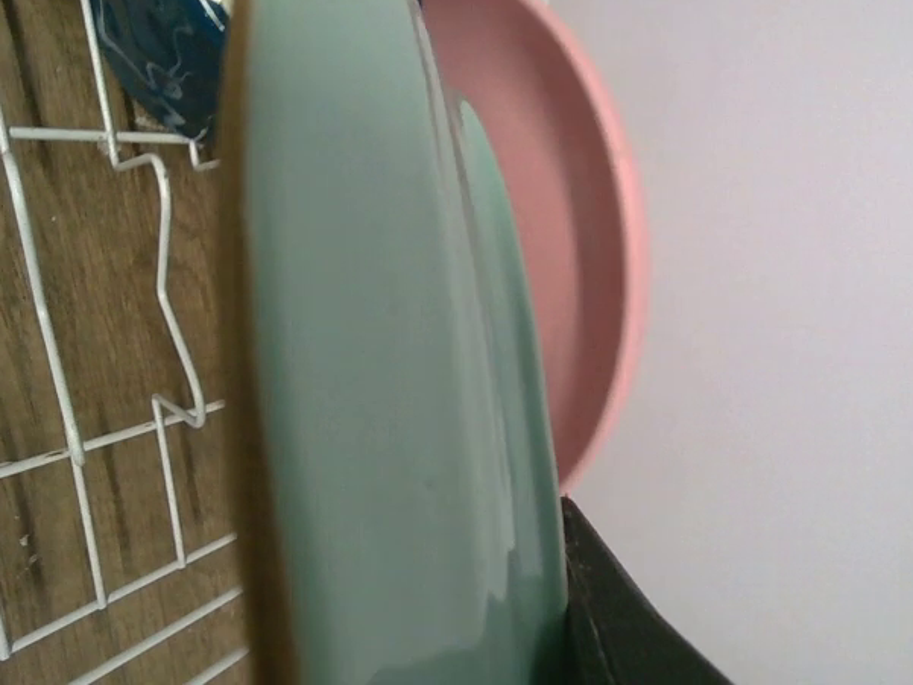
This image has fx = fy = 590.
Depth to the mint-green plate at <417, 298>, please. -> Approx. 6.1 cm.
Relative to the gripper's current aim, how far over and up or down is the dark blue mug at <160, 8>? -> Left by 9.5 cm, up by 8.1 cm.
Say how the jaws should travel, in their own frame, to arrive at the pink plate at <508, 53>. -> Right by 0.4 cm, up by 6.9 cm, forward by 12.5 cm.
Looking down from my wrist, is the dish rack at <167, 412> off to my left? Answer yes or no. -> Yes.
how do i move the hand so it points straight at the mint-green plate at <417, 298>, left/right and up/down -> Left by 0.8 cm, up by 4.8 cm.
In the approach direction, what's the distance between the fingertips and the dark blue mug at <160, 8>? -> Approx. 11.6 cm.
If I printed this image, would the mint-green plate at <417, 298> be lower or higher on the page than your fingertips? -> Higher.
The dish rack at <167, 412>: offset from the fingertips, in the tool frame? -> Left by 14.1 cm, down by 7.4 cm, forward by 14.2 cm.
